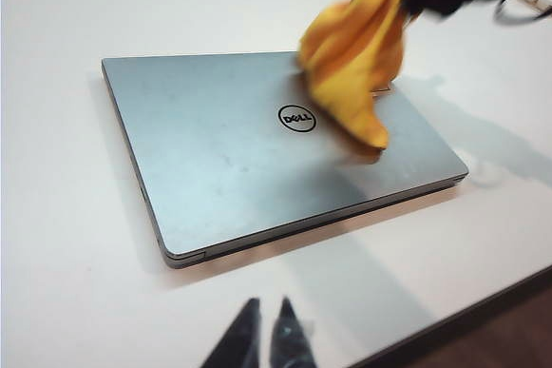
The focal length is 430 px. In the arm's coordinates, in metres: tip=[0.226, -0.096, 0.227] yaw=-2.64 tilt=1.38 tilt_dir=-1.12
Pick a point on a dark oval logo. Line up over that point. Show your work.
Dark oval logo: at (296, 118)
Where the gripper would land: below the image
Offset right in the image ~ 0.037 m
Offset up in the image ~ 0.305 m
Image right, in the arm's axes = (cos(yaw), sin(yaw)) = (cos(-2.64), sin(-2.64)) = (-0.877, -0.481)
Image up, in the arm's axes = (-sin(yaw), cos(yaw)) = (0.481, -0.877)
Move = offset right * image right + offset up * image up = 0.037 * (-0.877, -0.481) + 0.305 * (0.481, -0.877) = (0.114, -0.285) m
Goal = tip + move = (0.226, -0.096) + (0.114, -0.285) = (0.340, -0.381) m
Length of the move = sqrt(0.114**2 + (-0.285)**2) = 0.307 m
Lined up to begin with (within 0.02 m)? 0.307 >= 0.02, so no
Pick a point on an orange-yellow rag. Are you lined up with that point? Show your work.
Orange-yellow rag: at (352, 47)
Where the gripper would land: below the image
Offset right in the image ~ 0.081 m
Offset up in the image ~ 0.373 m
Image right, in the arm's axes = (cos(yaw), sin(yaw)) = (cos(-2.64), sin(-2.64)) = (-0.877, -0.481)
Image up, in the arm's axes = (-sin(yaw), cos(yaw)) = (0.481, -0.877)
Move = offset right * image right + offset up * image up = 0.081 * (-0.877, -0.481) + 0.373 * (0.481, -0.877) = (0.108, -0.366) m
Goal = tip + move = (0.226, -0.096) + (0.108, -0.366) = (0.334, -0.462) m
Length of the move = sqrt(0.108**2 + (-0.366)**2) = 0.382 m
Lined up (within 0.02 m)? 0.382 >= 0.02, so no
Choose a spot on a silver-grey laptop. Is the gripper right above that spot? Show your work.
Silver-grey laptop: at (243, 165)
Where the gripper would land: below the image
Offset right in the image ~ -0.007 m
Offset up in the image ~ 0.225 m
Image right, in the arm's axes = (cos(yaw), sin(yaw)) = (cos(-2.64), sin(-2.64)) = (-0.877, -0.481)
Image up, in the arm's axes = (-sin(yaw), cos(yaw)) = (0.481, -0.877)
Move = offset right * image right + offset up * image up = -0.007 * (-0.877, -0.481) + 0.225 * (0.481, -0.877) = (0.114, -0.194) m
Goal = tip + move = (0.226, -0.096) + (0.114, -0.194) = (0.340, -0.290) m
Length of the move = sqrt(0.114**2 + (-0.194)**2) = 0.225 m
Lined up (within 0.02 m)? 0.225 >= 0.02, so no
